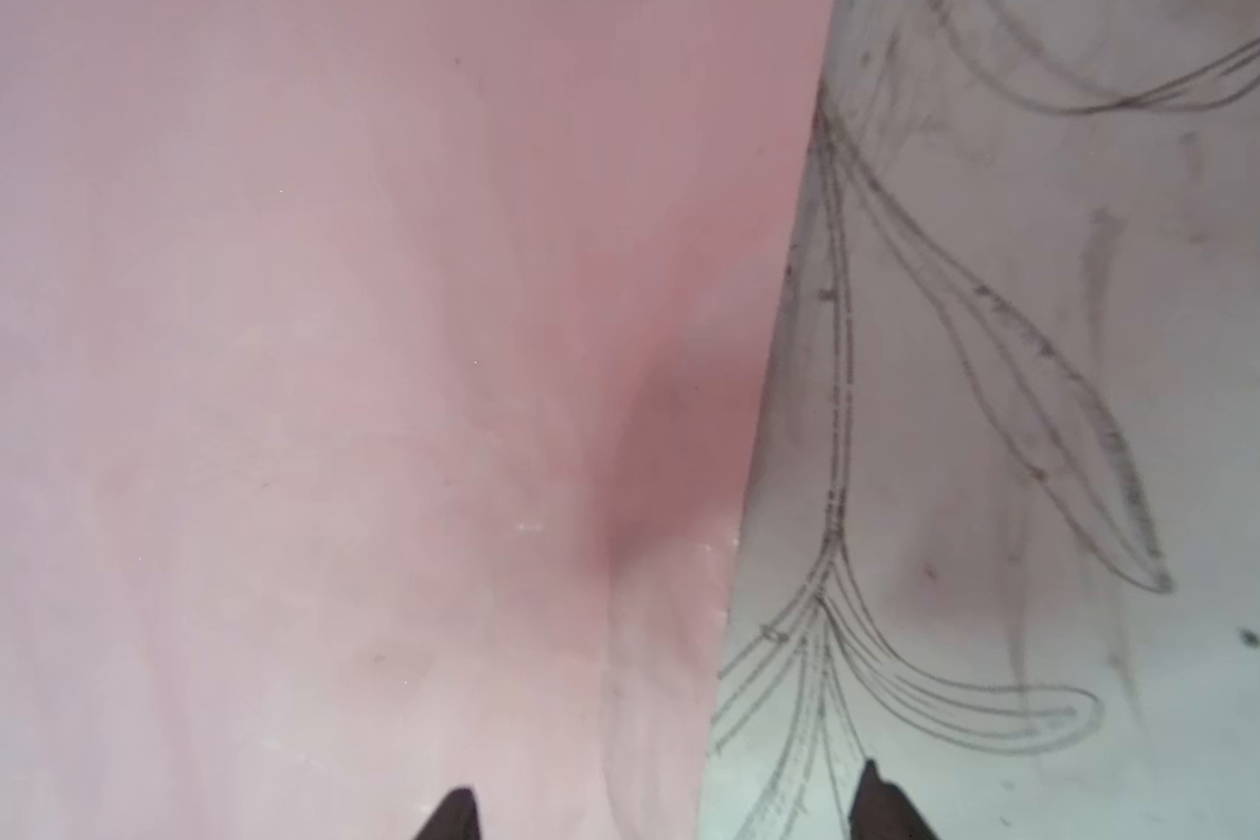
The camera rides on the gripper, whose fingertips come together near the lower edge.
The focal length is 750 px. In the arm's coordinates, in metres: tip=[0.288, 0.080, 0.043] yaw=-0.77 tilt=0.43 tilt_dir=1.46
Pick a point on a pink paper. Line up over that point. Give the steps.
Pink paper: at (217, 128)
Where the gripper would land: (714, 694)
Offset right in the image ~ -0.088 m
Offset up in the image ~ 0.091 m
Image right, in the arm's axes = (cos(yaw), sin(yaw)) = (cos(-0.77), sin(-0.77)) = (0.718, -0.696)
Image up, in the arm's axes = (-sin(yaw), cos(yaw)) = (0.696, 0.718)
Move = offset right * image right + offset up * image up = -0.088 * (0.718, -0.696) + 0.091 * (0.696, 0.718) = (0.000, 0.127) m
Goal = tip + move = (0.288, 0.080) + (0.000, 0.127) = (0.288, 0.207) m
Distance to move = sqrt(0.000**2 + 0.127**2) = 0.127 m
Already lined up (within 0.02 m)? 0.127 >= 0.02, so no
